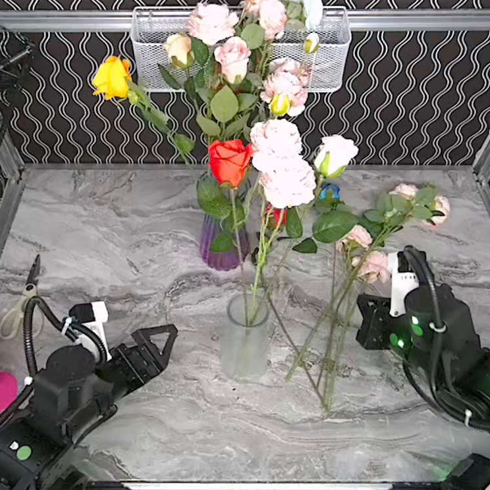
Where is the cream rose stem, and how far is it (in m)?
(178, 47), 0.810 m
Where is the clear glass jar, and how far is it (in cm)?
(246, 330), 81.5 cm
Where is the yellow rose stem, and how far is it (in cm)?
(111, 74), 77.7 cm
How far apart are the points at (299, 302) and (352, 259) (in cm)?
15.1
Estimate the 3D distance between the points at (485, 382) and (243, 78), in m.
0.52
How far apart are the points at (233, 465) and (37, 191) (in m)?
0.75
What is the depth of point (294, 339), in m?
0.94
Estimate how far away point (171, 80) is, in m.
0.85
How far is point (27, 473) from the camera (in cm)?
54.9
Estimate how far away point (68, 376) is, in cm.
57.2
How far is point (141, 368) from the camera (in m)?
0.67
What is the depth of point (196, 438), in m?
0.83
